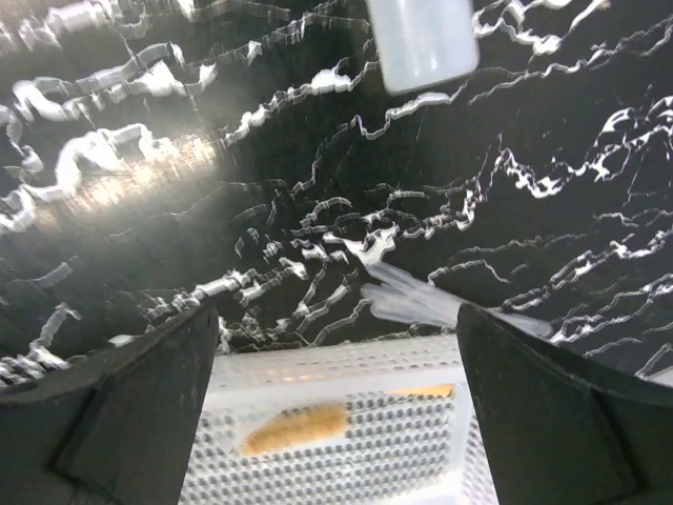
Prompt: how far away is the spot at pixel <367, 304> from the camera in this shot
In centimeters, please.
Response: 34.0 cm, roughly.

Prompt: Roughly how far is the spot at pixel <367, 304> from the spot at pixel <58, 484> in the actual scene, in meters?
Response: Roughly 0.281 m in a straight line.

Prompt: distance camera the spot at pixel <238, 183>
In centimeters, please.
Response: The depth is 28.9 cm.

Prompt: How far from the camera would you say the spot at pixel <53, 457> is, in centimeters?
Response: 6.4 cm, roughly.

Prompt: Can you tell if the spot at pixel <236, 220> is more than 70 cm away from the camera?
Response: no

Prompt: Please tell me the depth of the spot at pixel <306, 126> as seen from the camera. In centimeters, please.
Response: 28.5 cm from the camera.

